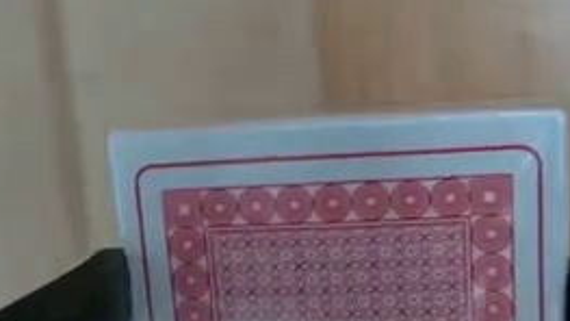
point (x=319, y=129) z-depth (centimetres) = 9.9
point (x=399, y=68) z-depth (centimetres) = 11.7
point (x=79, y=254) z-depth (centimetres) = 12.9
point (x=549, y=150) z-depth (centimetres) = 9.6
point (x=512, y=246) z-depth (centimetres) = 9.8
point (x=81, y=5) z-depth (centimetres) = 12.2
